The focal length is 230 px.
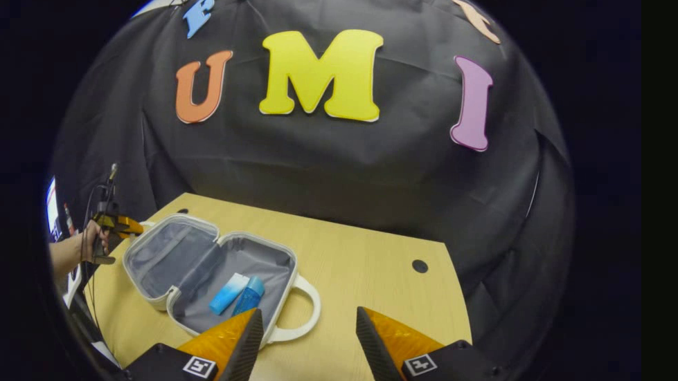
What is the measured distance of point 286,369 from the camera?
26.9 centimetres

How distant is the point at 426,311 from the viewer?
0.447 m

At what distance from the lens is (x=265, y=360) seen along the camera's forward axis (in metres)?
0.279

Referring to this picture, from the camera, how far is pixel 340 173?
2.367 ft

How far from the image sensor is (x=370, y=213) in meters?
0.772

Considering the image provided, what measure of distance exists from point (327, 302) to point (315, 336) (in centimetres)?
10.2

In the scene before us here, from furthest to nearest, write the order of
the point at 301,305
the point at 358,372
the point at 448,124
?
the point at 448,124
the point at 301,305
the point at 358,372

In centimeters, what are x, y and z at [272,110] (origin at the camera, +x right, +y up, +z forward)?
(-19.5, 29.6, 65.8)

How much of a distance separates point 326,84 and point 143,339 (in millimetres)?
862

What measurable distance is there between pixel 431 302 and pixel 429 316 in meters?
0.050

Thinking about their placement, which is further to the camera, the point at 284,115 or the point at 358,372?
the point at 284,115

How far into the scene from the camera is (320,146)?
69.0cm

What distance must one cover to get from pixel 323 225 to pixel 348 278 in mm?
256

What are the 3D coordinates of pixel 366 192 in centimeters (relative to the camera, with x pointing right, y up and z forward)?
(9.1, -0.5, 74.0)

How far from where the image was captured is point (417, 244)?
0.717m

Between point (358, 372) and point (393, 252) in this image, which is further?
point (393, 252)

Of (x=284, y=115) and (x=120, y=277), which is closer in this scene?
(x=120, y=277)

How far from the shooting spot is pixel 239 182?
74.5 cm

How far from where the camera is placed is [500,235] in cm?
74.3

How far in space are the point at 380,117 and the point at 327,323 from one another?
622 mm

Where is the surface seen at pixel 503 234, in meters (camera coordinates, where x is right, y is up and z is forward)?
(0.680, -0.154, 0.739)

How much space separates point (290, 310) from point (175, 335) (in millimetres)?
264

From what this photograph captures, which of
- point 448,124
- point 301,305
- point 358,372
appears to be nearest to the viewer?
point 358,372
